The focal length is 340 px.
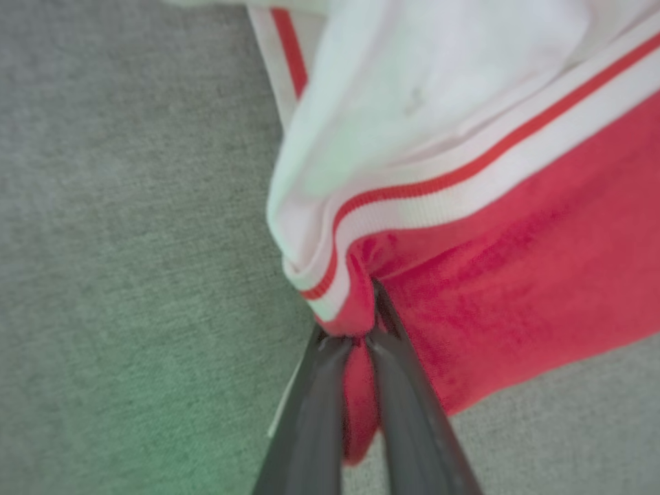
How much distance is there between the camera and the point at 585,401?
0.106 metres

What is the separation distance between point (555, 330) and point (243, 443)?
0.098m

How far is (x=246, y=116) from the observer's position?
89mm

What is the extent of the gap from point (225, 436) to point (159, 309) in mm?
40

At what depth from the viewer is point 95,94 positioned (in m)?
0.088

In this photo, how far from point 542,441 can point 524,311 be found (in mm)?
48

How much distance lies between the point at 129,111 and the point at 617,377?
170 mm

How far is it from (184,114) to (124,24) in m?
0.027

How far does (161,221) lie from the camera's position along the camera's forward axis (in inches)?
3.59

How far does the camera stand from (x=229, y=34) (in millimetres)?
86

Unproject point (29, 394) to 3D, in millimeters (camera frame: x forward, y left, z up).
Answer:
(89, 76, -37)

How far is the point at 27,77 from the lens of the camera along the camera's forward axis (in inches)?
3.33

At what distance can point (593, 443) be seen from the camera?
109 millimetres

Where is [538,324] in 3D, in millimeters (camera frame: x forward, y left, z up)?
(98, -63, -23)

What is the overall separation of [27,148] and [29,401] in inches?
2.51

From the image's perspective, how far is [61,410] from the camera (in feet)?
0.297

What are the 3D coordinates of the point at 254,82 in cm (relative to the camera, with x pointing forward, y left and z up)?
(8.8, 2.0, 4.3)

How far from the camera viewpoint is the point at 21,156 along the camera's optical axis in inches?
3.43
